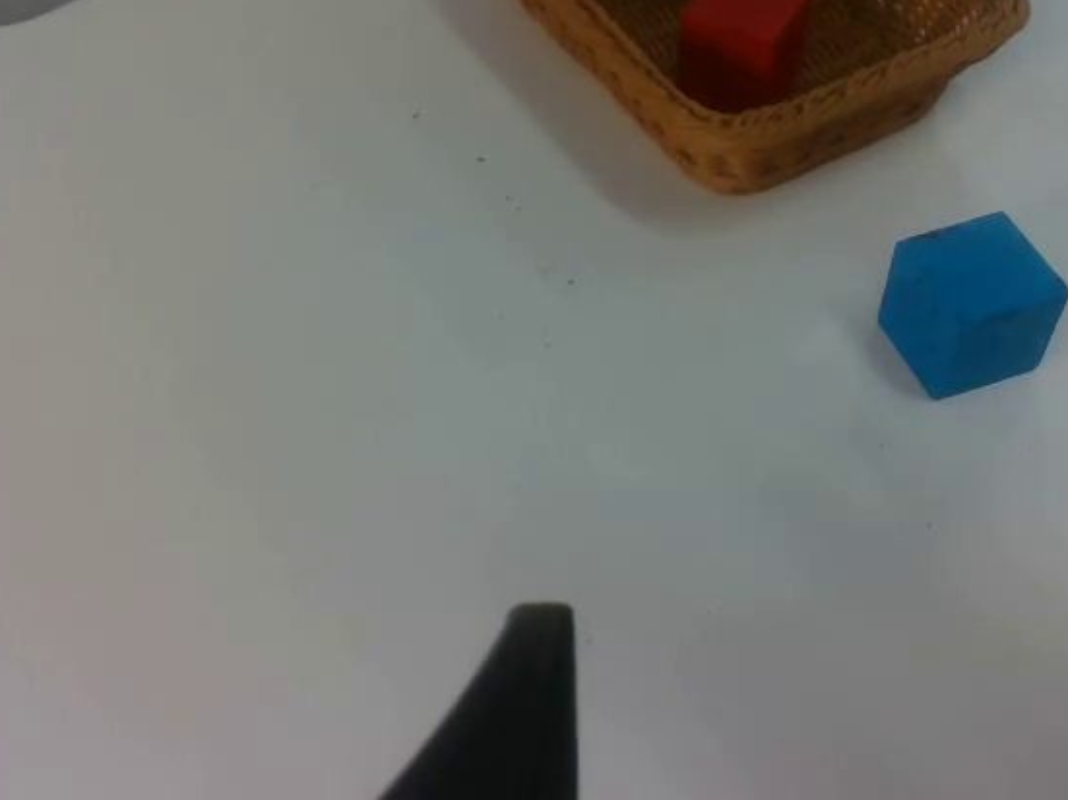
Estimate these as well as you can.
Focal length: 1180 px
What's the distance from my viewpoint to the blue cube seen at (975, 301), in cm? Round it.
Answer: 46
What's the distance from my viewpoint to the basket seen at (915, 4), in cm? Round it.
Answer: 62
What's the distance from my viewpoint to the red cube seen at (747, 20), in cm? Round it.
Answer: 56
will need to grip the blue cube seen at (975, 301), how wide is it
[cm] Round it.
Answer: 7
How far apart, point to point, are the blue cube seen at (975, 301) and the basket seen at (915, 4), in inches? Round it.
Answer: 9
